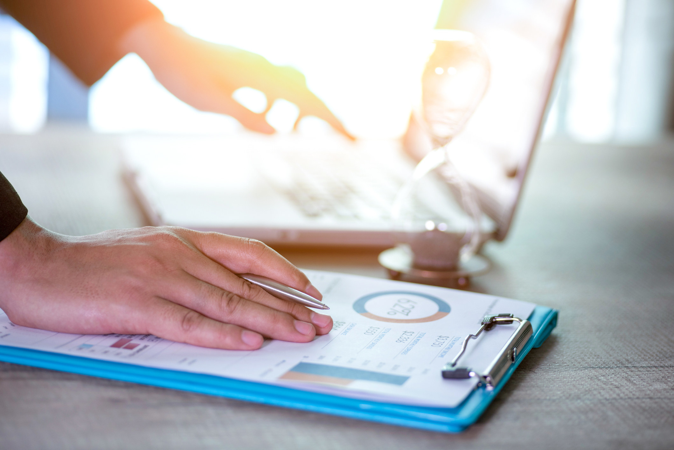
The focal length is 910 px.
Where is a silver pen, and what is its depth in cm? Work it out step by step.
Location: (284, 291)
Edge pixels: (239, 273), (329, 308)
Size in pixels = √((329 - 239)² + (308 - 273)²) = 97 px
Real size ≈ 5.6 cm
Depth = focal length · real size / size in pixels = 910 · 5.6 / 97 = 52.5 cm
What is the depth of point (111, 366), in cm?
47.1
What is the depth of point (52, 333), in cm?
50.1
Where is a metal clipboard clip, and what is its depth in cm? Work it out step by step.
Location: (499, 358)
Edge pixels: (448, 378), (528, 321)
Size in pixels = √((528 - 448)² + (378 - 321)²) = 98 px
Real size ≈ 5.3 cm
Depth = focal length · real size / size in pixels = 910 · 5.3 / 98 = 49.2 cm
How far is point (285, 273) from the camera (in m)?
0.529
